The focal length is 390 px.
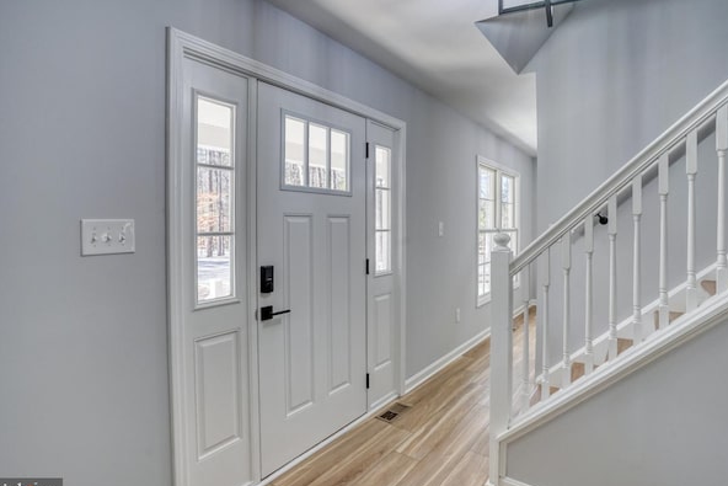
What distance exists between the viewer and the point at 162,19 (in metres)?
1.53

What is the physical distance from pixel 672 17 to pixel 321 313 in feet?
8.56

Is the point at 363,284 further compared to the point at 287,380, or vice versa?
the point at 363,284

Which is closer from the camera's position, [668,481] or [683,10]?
[668,481]

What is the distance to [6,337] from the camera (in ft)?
3.92

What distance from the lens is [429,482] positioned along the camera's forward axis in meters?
1.98

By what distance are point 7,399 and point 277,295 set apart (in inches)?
42.0

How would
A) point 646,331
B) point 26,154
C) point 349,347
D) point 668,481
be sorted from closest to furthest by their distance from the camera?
point 26,154, point 668,481, point 646,331, point 349,347

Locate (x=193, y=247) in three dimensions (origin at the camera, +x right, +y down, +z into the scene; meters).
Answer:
(-0.73, 0.02, 1.67)

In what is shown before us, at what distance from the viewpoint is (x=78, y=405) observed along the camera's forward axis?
134 centimetres

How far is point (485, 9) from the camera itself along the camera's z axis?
6.67 ft

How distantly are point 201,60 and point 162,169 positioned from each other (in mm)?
513

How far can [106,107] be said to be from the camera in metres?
1.39

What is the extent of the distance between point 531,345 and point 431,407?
176cm

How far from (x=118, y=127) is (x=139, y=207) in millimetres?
293

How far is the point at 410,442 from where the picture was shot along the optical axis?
92.3 inches

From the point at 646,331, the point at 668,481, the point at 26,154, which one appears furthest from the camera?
the point at 646,331

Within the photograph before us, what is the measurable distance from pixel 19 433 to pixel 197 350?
600 millimetres

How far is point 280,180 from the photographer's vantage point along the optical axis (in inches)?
80.1

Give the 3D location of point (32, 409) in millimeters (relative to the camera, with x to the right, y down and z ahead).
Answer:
(-1048, 525, 1246)

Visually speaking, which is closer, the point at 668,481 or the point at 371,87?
the point at 668,481

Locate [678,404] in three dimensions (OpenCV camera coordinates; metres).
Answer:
(1.23, 0.63, 1.50)

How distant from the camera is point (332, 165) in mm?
2369
